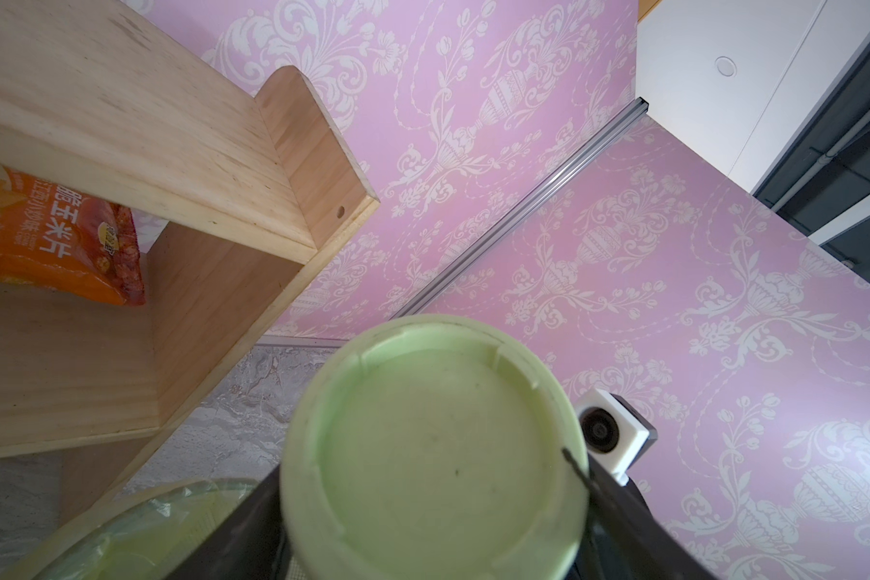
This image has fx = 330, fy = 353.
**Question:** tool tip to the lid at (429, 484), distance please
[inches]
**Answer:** roughly 0.8 inches

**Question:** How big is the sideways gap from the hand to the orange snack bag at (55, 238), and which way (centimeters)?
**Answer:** 31.0 centimeters to the left

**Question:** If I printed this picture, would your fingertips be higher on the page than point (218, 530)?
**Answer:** yes

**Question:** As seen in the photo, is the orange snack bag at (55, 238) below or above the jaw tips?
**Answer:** above

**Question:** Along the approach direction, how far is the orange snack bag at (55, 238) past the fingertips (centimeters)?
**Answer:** roughly 18.9 centimeters

